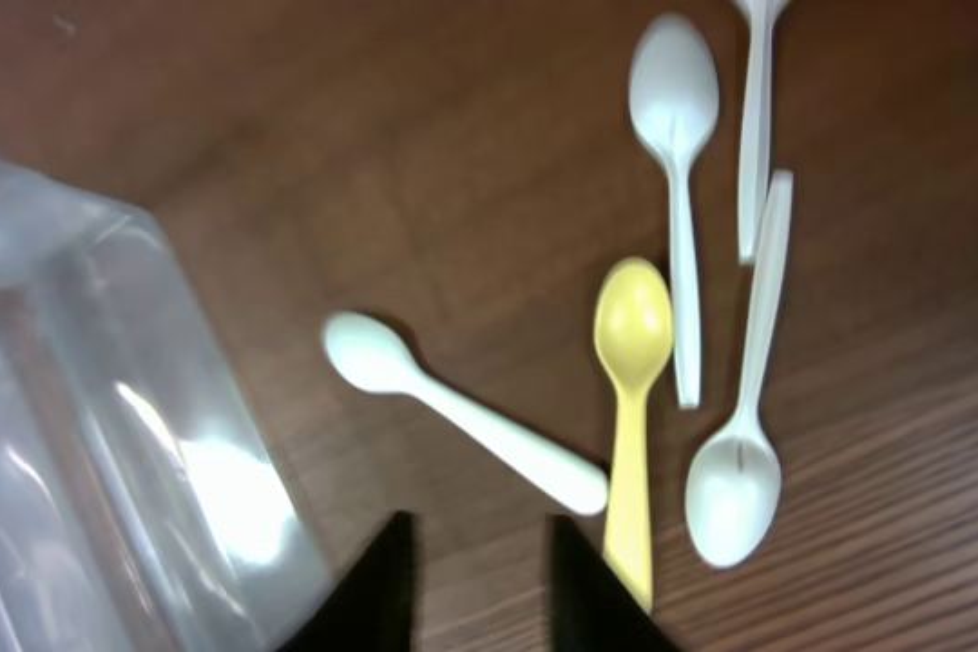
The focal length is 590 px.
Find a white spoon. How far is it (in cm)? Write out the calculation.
Location: (368, 354)
Edge pixels: (325, 326), (599, 509)
Apparent span = √((599 − 325)² + (509 − 326)²) = 329 px
True span ≈ 15.8 cm
Depth = focal length × true span / apparent span = 590 × 15.8 / 329 = 28.3 cm
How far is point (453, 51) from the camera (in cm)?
28.1
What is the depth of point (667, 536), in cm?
25.5
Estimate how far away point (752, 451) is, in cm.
24.4
